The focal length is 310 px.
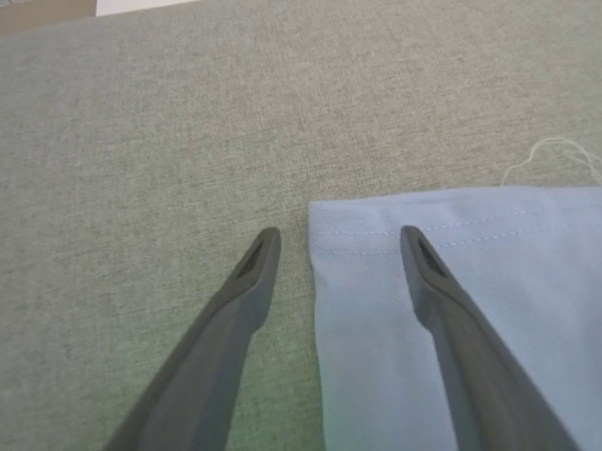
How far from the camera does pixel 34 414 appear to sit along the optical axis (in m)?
0.108

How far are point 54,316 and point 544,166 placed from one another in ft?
0.644

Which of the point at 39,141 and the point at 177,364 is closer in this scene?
the point at 177,364

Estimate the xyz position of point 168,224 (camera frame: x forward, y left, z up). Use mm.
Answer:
(121, 50, 1)

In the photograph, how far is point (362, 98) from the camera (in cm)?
13.1

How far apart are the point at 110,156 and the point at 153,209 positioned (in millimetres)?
34

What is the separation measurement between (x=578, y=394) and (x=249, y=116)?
0.164 metres

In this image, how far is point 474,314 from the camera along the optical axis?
6.8cm

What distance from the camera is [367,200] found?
4.56 inches

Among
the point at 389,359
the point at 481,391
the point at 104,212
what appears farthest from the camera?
the point at 104,212

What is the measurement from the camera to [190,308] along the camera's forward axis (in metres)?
0.112

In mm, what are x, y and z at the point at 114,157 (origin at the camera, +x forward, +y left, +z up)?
(133, 77, 29)

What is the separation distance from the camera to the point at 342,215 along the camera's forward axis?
116 mm

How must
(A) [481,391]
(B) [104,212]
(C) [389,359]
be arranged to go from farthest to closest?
1. (B) [104,212]
2. (C) [389,359]
3. (A) [481,391]

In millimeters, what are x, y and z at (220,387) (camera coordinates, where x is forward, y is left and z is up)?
(67, 17, -34)

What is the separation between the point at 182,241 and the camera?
4.68 inches

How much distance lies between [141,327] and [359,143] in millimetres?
106

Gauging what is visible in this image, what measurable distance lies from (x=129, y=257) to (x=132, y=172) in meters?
0.036

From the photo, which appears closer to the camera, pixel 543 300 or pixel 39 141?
pixel 543 300

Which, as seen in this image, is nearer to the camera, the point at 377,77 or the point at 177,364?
the point at 177,364

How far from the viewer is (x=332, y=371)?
4.10 inches

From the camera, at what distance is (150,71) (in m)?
0.147
